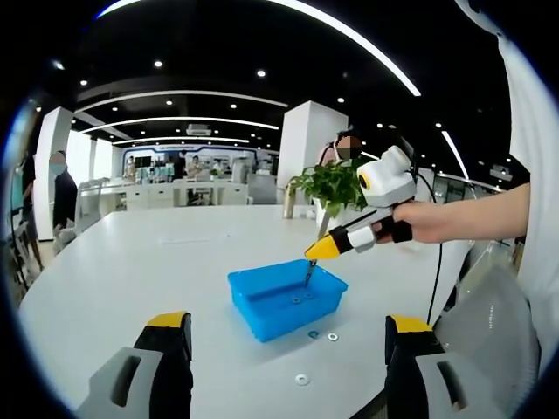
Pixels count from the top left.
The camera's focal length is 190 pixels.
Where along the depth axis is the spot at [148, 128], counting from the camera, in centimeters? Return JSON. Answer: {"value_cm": 349.9}
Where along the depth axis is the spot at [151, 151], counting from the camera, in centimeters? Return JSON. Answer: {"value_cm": 393.9}
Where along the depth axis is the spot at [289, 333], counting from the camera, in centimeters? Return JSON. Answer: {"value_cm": 24.4}
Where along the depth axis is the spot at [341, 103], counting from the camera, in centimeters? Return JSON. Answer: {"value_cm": 274.3}
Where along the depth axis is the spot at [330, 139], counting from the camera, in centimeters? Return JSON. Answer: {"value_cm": 297.6}
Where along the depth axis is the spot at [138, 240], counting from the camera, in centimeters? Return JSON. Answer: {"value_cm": 45.9}
